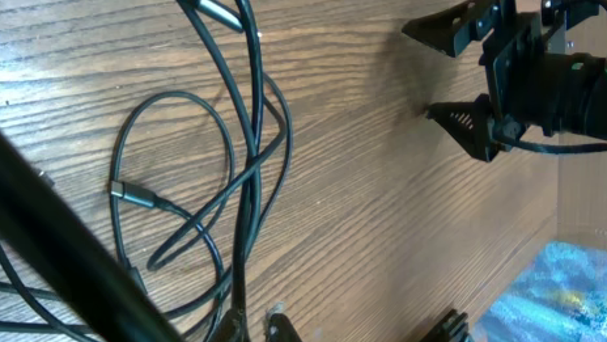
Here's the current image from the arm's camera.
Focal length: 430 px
viewer distance to the spot at (x=482, y=205):
59.7 cm
greater camera distance (the spot at (x=208, y=232), the spot at (x=55, y=131)):
the spot at (x=208, y=232)
the spot at (x=158, y=181) vs the spot at (x=349, y=270) closest:
the spot at (x=158, y=181)
camera distance the spot at (x=364, y=122) minus the spot at (x=217, y=178):
10.9 cm
the spot at (x=55, y=131) to the spot at (x=482, y=205) dist:
53.8 cm
